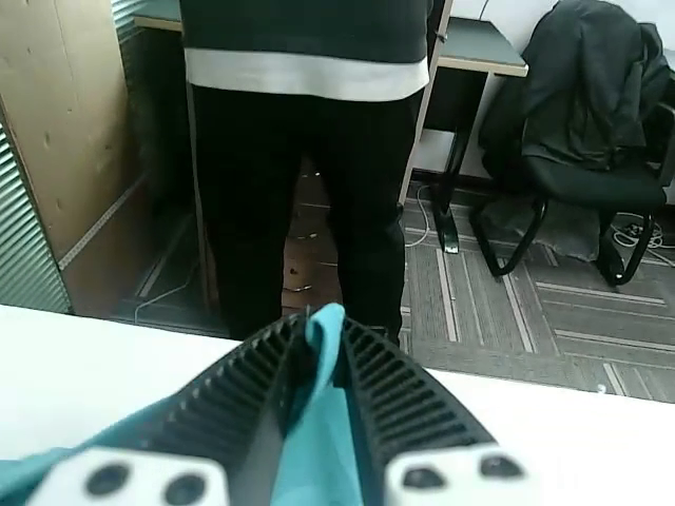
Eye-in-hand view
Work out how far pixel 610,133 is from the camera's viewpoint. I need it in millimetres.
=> 1553 millimetres.
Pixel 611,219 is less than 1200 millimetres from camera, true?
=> No.
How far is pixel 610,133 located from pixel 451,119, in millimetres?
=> 513 millimetres.
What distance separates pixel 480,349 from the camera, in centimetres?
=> 139.5 centimetres.
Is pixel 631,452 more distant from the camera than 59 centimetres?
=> No.
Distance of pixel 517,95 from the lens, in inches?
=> 64.7 inches.
